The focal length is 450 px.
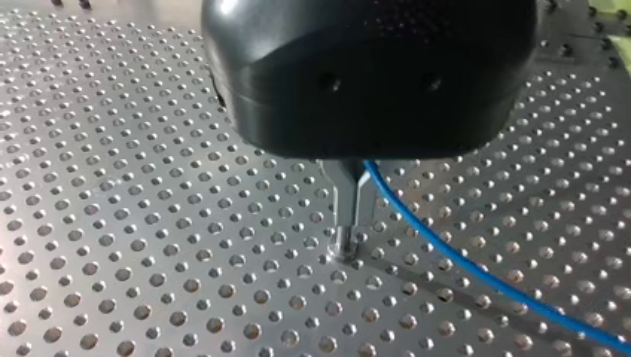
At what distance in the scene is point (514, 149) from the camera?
13.00 inches

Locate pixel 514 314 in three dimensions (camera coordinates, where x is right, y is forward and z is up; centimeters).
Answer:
(10.5, 24.7, -6.7)

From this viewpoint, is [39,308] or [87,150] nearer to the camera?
[39,308]

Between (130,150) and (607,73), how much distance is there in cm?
39.8

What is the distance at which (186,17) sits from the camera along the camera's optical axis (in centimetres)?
43.8

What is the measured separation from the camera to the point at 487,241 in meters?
0.278

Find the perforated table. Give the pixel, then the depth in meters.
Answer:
(148, 223), 0.283 meters

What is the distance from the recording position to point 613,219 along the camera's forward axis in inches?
11.46

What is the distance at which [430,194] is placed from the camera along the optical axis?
301 millimetres

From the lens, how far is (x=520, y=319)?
246mm

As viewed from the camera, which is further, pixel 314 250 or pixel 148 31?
pixel 148 31

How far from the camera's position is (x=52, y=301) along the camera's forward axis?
0.809 ft

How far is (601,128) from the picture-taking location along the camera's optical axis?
34.7 cm

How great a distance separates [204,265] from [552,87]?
31.6 cm

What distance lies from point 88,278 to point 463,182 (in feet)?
0.790

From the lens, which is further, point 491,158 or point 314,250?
point 491,158

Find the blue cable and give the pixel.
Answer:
(476, 271)

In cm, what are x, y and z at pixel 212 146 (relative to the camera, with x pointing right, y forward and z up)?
(-7.8, 32.6, 3.3)

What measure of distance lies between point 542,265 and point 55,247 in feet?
0.950
